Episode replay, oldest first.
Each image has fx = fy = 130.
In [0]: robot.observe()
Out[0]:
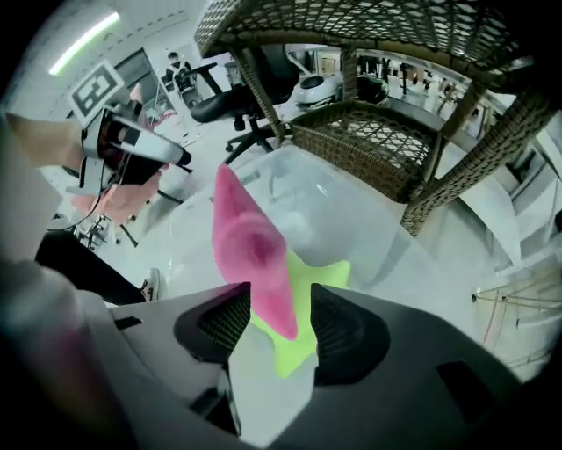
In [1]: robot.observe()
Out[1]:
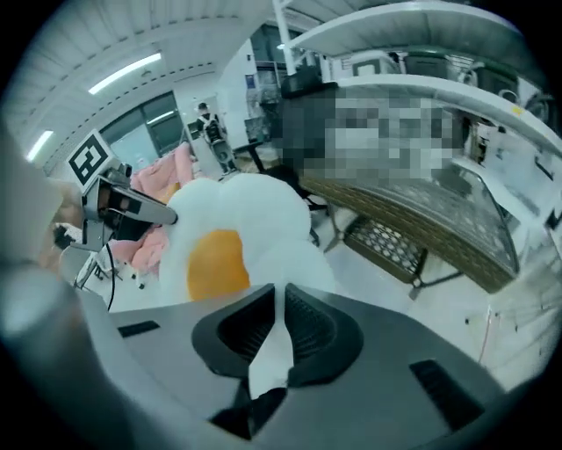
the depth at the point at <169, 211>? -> About 15.2 cm from the camera.
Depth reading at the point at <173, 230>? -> I'd estimate 16.2 cm.
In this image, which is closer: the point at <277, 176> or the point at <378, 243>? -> the point at <378, 243>
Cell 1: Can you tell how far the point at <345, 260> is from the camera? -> About 53.5 cm.
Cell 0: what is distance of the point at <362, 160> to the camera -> 22.5 cm, roughly.
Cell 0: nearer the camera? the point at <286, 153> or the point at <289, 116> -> The point at <286, 153> is in front.
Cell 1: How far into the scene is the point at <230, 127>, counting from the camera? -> Its depth is about 282.8 cm.
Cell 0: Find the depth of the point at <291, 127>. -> The camera is 32.5 cm from the point at <291, 127>.
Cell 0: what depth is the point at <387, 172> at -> Roughly 19.5 cm.
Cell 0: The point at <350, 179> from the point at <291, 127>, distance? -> The distance is about 22.0 cm.
